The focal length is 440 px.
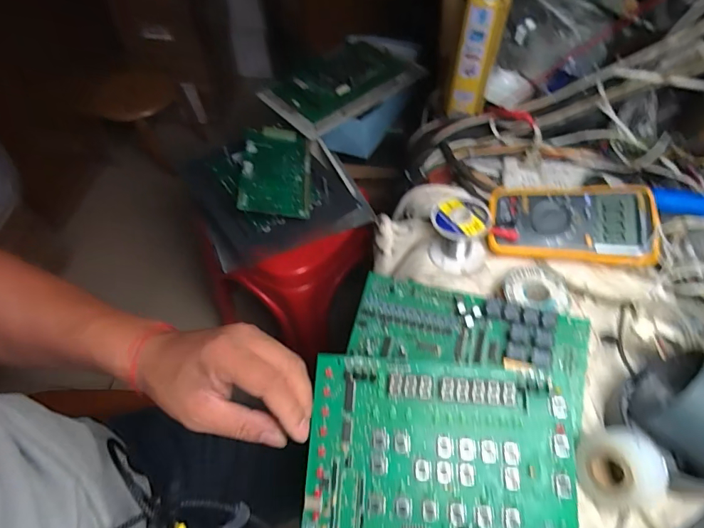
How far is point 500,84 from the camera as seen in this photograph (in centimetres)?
69.8

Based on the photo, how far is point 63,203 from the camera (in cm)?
137.1

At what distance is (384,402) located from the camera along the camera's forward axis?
380mm

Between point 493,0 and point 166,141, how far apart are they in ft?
4.401

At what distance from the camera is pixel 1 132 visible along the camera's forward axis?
117.6cm

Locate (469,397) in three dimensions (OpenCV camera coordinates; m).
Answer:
(0.099, 0.113, 0.367)

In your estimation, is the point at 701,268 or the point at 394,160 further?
the point at 394,160

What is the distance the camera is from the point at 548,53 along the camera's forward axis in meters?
0.689

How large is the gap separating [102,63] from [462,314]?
1.400 metres

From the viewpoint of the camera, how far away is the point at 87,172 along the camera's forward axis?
141.8cm

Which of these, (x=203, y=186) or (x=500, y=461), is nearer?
(x=500, y=461)

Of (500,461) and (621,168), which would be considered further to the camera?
(621,168)

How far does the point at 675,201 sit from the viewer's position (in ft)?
1.724

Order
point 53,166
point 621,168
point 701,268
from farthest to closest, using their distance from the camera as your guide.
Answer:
point 53,166
point 621,168
point 701,268

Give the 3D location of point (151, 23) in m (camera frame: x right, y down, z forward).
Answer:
(-0.625, -0.748, 1.357)

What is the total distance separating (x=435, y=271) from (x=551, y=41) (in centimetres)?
47.3

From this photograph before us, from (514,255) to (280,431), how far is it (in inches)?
13.76

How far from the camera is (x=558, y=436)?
358mm

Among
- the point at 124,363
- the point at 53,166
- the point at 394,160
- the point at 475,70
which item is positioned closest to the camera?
the point at 124,363

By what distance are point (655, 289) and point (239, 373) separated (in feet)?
1.483

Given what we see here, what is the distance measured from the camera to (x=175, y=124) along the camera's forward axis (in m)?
1.622

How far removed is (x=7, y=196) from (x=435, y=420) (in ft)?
3.522

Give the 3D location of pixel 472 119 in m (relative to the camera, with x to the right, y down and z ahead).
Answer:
(0.179, -0.215, 0.648)
